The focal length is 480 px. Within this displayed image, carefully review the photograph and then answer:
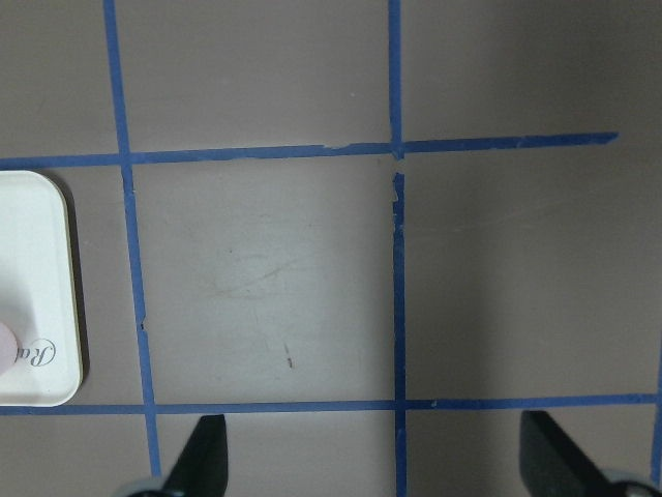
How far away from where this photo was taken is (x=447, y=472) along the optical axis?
475mm

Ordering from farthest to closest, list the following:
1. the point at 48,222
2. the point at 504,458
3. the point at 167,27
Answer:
the point at 504,458
the point at 48,222
the point at 167,27

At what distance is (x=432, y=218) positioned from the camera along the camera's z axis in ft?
1.410

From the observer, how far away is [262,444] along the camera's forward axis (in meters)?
0.474

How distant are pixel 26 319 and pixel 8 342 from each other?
0.030 metres

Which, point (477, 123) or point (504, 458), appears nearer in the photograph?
point (477, 123)

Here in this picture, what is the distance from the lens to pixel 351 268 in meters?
0.440

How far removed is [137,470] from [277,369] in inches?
7.22

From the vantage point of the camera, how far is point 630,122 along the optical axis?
0.410 meters

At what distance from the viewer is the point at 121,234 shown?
0.440 metres

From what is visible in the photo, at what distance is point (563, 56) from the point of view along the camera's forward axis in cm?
40.2

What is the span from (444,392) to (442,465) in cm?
7.7

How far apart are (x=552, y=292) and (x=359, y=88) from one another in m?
0.254

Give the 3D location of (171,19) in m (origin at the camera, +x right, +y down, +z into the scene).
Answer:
(-0.140, -0.194, 0.406)

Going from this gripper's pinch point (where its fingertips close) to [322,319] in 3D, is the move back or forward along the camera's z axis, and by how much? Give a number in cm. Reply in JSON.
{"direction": "forward", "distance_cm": 28.9}

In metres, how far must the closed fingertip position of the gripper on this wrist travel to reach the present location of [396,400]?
0.318

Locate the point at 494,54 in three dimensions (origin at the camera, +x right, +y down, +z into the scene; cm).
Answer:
(13.4, -16.3, 40.3)

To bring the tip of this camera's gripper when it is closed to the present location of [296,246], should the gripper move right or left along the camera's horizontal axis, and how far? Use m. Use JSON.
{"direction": "left", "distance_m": 0.048}

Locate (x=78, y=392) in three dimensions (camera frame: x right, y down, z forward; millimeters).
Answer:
(-253, 143, 470)

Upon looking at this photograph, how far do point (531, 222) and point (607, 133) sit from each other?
9.8 centimetres

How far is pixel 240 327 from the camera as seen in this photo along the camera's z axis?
0.453m

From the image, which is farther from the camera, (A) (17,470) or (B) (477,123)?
(A) (17,470)

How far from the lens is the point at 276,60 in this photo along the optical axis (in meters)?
0.409

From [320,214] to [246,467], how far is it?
0.870ft

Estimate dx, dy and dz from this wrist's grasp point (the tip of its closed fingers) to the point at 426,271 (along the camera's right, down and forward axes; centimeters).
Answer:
(7.2, -3.6, 27.8)

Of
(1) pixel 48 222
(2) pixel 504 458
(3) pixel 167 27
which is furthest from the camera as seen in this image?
(2) pixel 504 458
